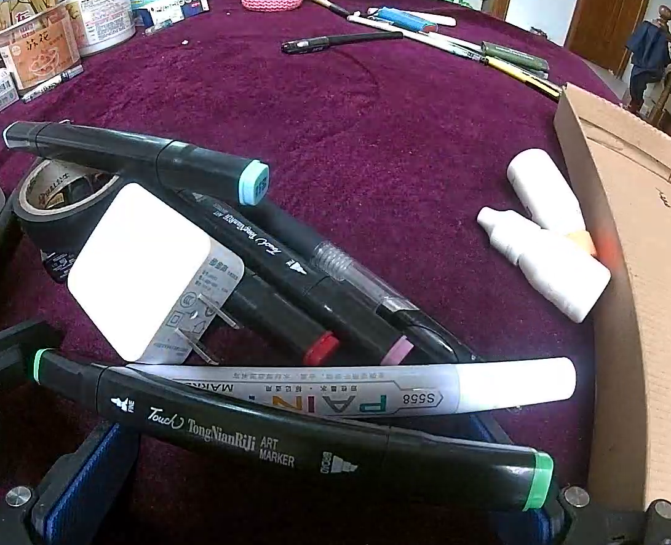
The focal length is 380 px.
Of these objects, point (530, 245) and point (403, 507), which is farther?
point (530, 245)

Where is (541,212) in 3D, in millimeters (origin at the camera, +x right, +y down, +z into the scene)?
(99, -30, 160)

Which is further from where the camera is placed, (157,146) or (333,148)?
(333,148)

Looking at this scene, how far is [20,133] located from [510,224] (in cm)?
22.7

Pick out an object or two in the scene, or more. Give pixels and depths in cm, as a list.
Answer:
- green-capped marker (293,434): 7.6 cm
- white paint pen (354,391): 9.8 cm

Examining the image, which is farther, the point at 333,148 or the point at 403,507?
the point at 333,148

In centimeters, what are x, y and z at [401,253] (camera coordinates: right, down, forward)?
(2.7, -0.8, 15.6)

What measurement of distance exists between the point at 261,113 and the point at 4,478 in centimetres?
23.1

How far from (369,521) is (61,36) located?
0.444 meters

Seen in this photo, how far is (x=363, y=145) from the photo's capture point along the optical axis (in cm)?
20.2

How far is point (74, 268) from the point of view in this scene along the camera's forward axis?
0.110m

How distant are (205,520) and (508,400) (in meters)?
0.098

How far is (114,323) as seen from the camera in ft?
0.325

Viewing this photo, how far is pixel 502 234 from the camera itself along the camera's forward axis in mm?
152

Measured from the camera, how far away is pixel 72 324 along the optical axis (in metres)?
0.121

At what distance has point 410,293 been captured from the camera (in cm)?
14.4

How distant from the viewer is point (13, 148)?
5.02 inches

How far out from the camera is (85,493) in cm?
6.3
